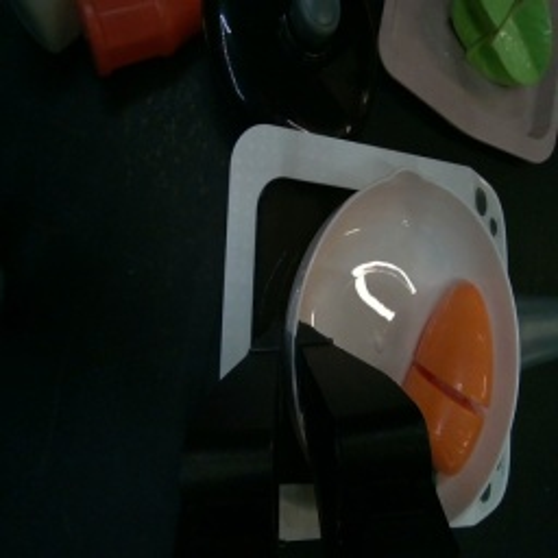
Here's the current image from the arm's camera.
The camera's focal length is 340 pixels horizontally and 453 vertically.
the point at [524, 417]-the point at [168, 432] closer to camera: the point at [168, 432]
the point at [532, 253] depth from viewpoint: 21.9 cm
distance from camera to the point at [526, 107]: 22.8 cm
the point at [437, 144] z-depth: 20.7 cm
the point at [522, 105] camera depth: 22.7 cm
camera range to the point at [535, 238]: 22.0 cm
